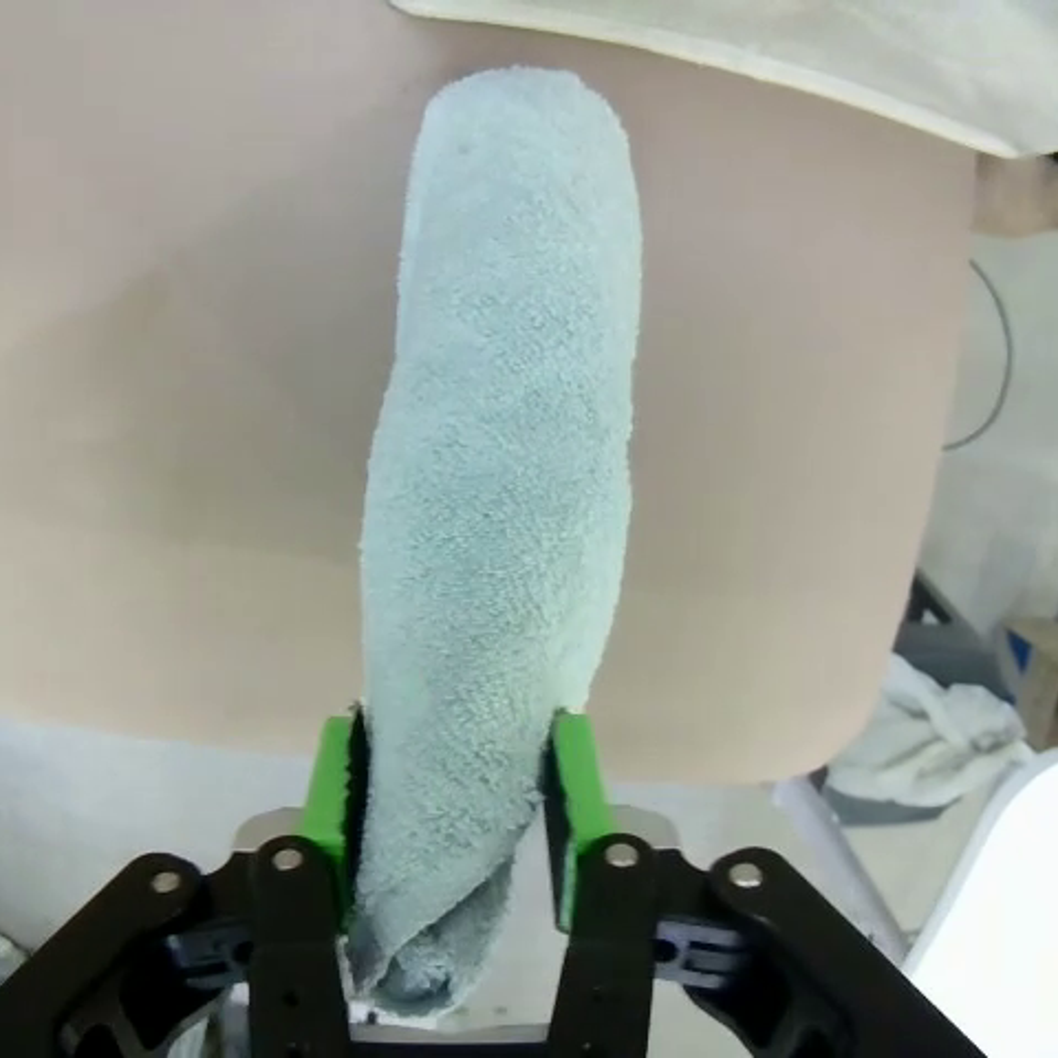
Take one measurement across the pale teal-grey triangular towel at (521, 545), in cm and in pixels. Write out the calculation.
Physical size: about 4.9 cm
Endpoints: (361, 532), (625, 554)
Size in the image = sqrt((625 - 361)^2 + (554 - 532)^2) = 265 px
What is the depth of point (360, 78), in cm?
25.0
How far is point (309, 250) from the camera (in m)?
0.270
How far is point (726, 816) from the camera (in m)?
1.395
